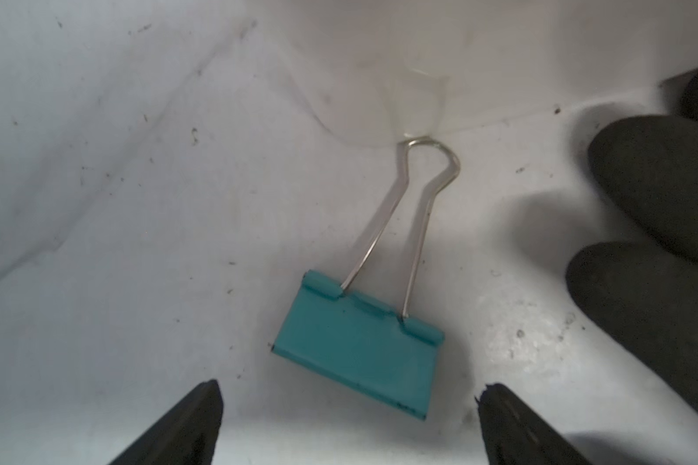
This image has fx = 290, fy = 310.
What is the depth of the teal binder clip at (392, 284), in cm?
8.9
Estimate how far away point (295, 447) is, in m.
0.111
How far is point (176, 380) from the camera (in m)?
0.115
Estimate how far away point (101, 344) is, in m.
0.117
